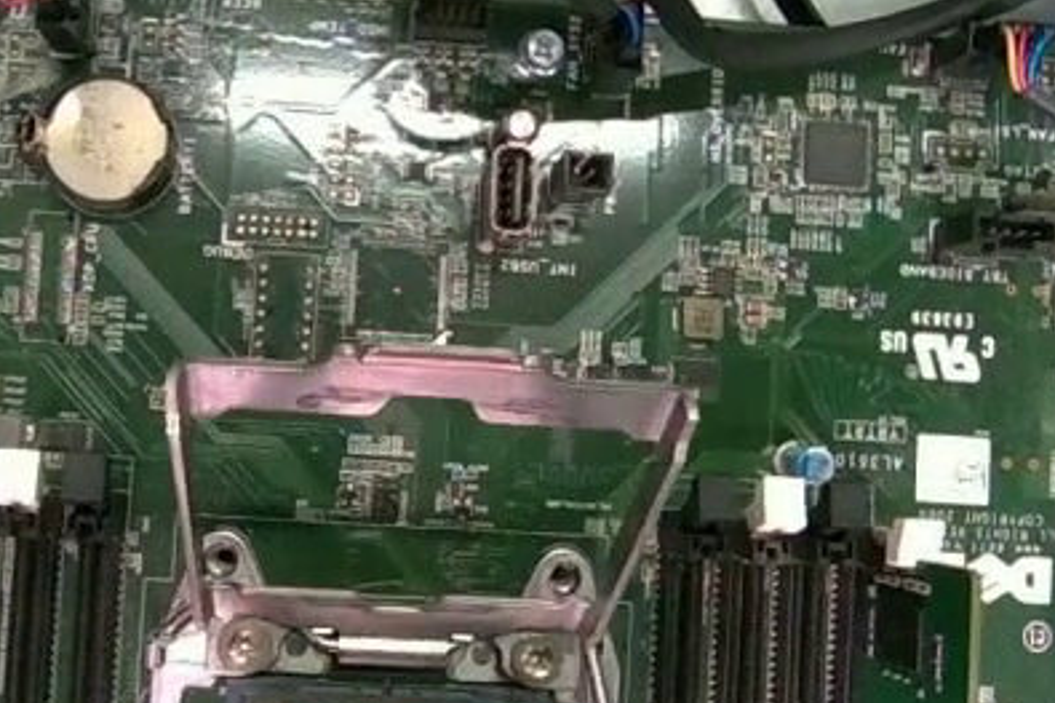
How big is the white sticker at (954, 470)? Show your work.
Real span ≈ 1.3 cm
Opposite edges: (917, 468), (989, 472)
Span in the image = √((989 − 917)² + (472 − 468)²) = 72 px
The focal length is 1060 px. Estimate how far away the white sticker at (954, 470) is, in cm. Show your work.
Depth = focal length × real span ÷ span in the image = 1060 × 1.3 ÷ 72 = 19.1 cm
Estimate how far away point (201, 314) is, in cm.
17.4
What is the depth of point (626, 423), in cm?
17.7
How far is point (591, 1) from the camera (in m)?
0.149
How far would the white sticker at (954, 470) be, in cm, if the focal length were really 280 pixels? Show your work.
Depth = focal length × real span ÷ span in the image = 280 × 1.3 ÷ 72 = 5.1 cm
